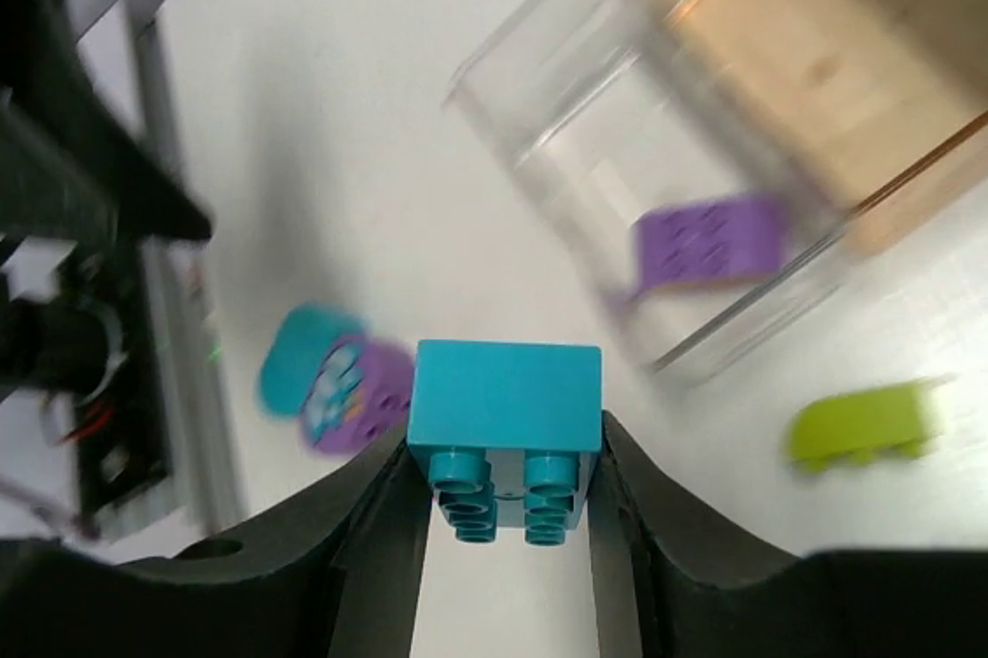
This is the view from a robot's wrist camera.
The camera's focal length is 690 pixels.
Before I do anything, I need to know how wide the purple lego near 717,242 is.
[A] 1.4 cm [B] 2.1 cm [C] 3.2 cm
[C] 3.2 cm

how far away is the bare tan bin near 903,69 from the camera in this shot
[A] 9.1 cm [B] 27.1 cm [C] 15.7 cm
[B] 27.1 cm

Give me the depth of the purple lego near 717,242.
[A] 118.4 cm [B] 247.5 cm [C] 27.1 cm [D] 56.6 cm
[C] 27.1 cm

